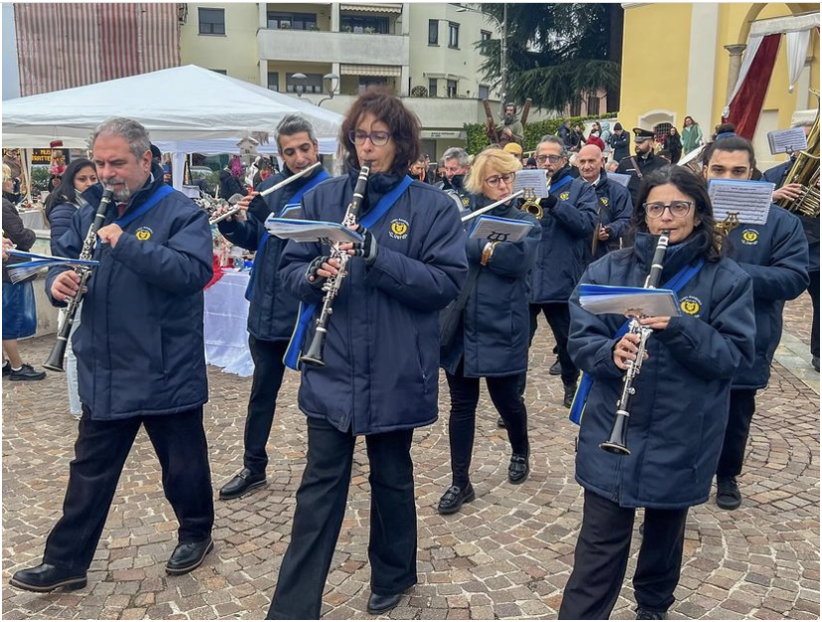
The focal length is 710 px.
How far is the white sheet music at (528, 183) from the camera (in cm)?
518.4
